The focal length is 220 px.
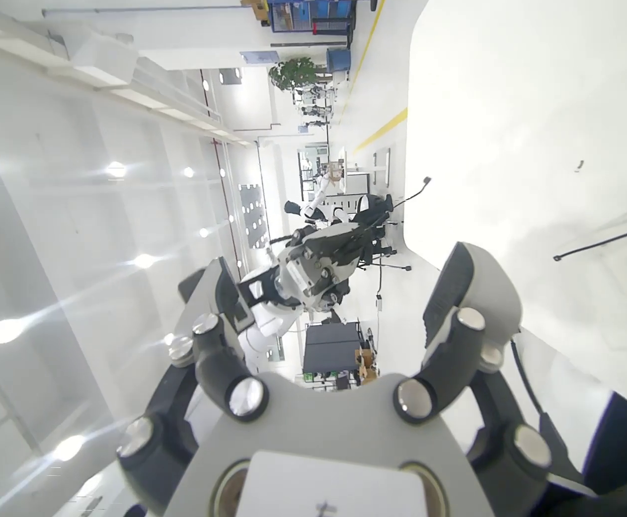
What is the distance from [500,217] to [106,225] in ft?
17.753

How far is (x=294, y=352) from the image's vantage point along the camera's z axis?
614.4 cm

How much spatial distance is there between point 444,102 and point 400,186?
218.1 centimetres

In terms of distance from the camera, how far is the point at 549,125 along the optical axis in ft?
0.708

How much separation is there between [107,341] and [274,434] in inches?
206.83

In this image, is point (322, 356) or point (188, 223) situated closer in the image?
point (322, 356)

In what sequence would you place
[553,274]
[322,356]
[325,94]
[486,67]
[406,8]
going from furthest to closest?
[325,94]
[322,356]
[406,8]
[486,67]
[553,274]

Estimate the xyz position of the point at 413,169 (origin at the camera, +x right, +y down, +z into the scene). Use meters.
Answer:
(0.283, -0.251, 0.576)

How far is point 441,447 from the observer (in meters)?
0.051

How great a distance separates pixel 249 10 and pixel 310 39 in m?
1.098

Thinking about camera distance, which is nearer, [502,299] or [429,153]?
[502,299]

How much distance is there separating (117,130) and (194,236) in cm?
245.0

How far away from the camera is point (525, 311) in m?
0.278

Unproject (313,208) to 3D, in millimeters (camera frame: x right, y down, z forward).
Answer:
(17, -698, 3002)

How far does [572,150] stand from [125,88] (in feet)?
20.396

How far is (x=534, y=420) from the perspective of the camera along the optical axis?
3.304ft

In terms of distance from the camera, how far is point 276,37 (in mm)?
3851

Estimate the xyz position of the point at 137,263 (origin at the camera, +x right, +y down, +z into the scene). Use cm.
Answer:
(-325.8, 5.8, 452.2)

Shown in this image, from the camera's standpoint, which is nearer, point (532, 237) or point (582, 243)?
point (582, 243)

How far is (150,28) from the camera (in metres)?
3.772

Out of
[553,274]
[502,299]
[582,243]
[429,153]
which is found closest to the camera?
[502,299]

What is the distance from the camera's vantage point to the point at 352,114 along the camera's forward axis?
14.647ft

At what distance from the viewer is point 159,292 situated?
4.844 meters
